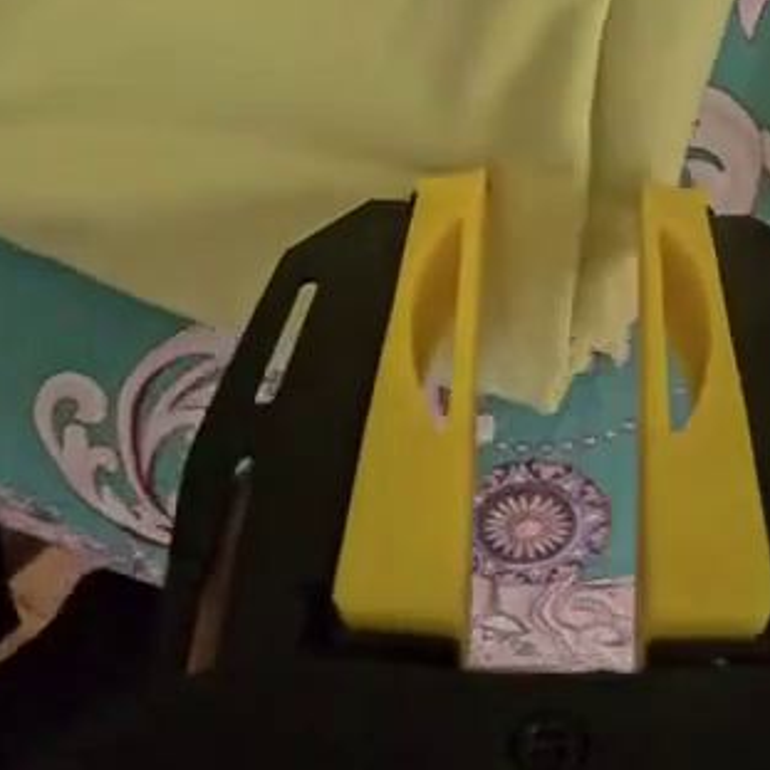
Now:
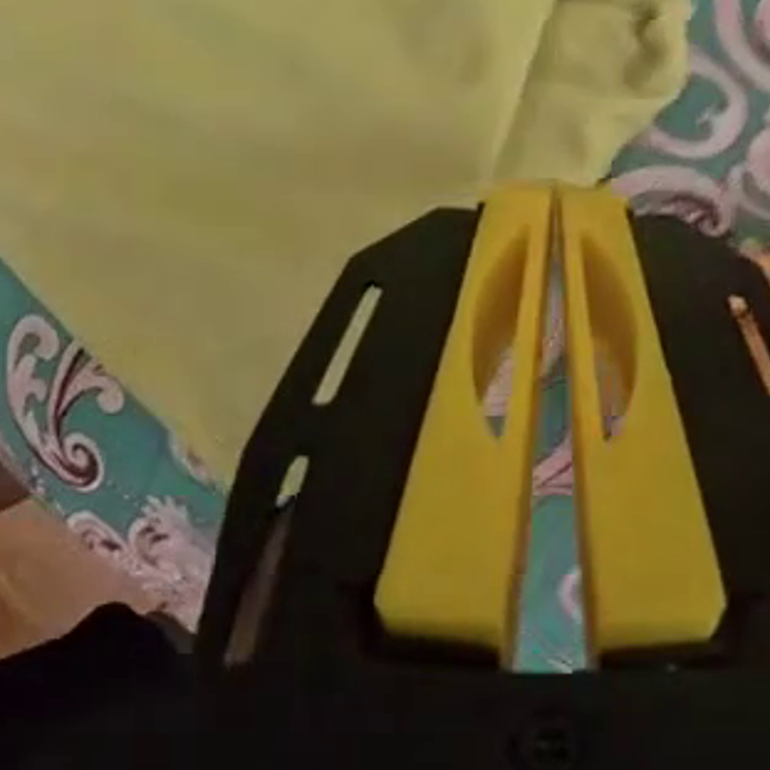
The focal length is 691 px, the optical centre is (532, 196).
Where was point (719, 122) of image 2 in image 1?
out of view
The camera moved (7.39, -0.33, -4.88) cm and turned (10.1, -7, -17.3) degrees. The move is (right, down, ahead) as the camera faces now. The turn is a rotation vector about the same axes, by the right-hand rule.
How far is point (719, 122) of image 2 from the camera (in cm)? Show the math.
Match in image 1: out of view, so can't triangulate
Depth ≈ 22.8 cm
